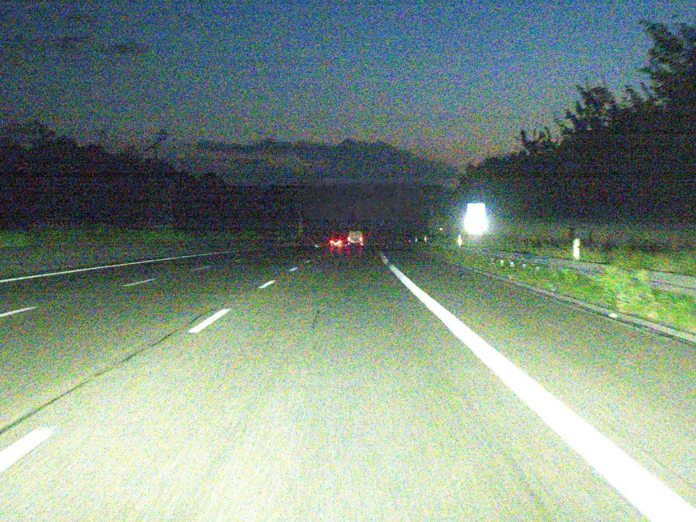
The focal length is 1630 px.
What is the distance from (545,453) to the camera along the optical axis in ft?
36.1

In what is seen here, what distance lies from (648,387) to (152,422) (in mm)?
5451

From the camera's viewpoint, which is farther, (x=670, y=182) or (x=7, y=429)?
(x=670, y=182)

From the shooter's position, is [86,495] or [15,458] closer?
[86,495]

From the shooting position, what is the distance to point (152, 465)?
10.3 meters

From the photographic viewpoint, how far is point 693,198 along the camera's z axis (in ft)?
129

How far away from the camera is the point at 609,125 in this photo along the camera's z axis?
57.0 metres

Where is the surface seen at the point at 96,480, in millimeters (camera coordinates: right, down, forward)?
(-1486, 1289, 9659)

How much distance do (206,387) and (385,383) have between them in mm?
1773

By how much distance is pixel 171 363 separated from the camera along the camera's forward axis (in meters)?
17.6

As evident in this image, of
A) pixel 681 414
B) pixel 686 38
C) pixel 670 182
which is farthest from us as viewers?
pixel 670 182

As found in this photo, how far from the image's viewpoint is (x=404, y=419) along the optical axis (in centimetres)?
1288

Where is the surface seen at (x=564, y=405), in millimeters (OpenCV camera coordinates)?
(1868, 1239, 14080)

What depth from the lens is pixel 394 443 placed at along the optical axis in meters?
11.6

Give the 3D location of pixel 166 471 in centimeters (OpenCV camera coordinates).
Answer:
(-112, 129, 1004)

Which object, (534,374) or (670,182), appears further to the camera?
(670,182)

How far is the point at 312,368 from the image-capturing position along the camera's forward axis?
56.7ft

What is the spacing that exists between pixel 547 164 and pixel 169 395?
58727mm

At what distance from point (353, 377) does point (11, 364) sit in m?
3.74

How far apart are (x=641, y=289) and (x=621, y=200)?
22.5 m

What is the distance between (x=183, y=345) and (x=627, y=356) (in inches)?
214

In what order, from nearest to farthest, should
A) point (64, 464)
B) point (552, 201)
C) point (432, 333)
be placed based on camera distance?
point (64, 464), point (432, 333), point (552, 201)

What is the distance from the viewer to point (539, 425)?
41.2 feet
